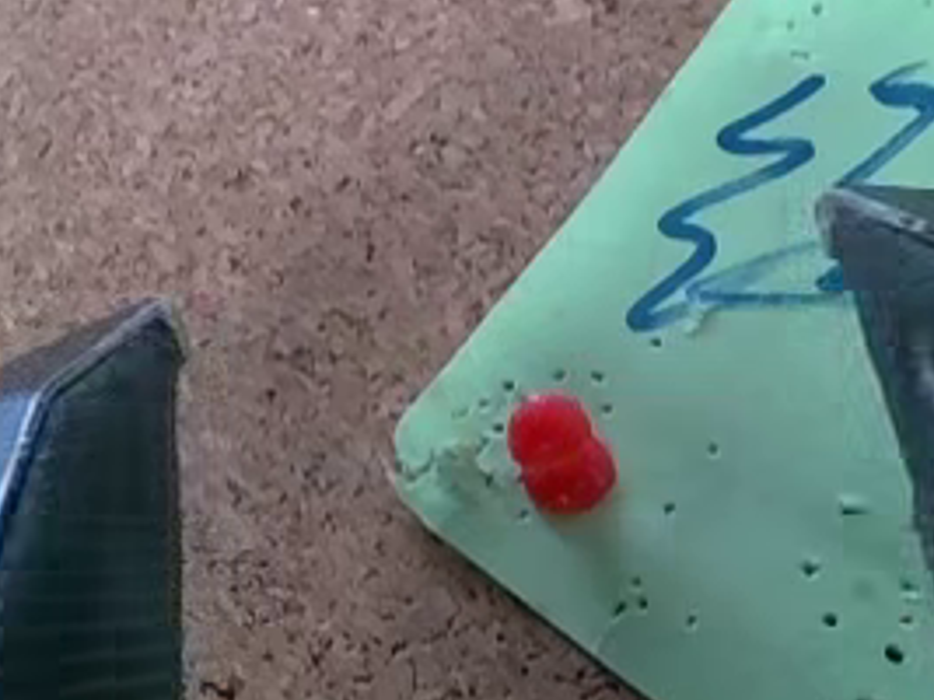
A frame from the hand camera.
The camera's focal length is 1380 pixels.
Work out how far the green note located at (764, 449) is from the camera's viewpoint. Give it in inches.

about 4.6 inches

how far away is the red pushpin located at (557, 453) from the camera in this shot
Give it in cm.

about 11.4 centimeters

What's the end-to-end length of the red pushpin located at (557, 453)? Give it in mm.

about 12 millimeters

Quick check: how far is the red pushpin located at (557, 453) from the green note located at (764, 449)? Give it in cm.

about 1.8 centimeters

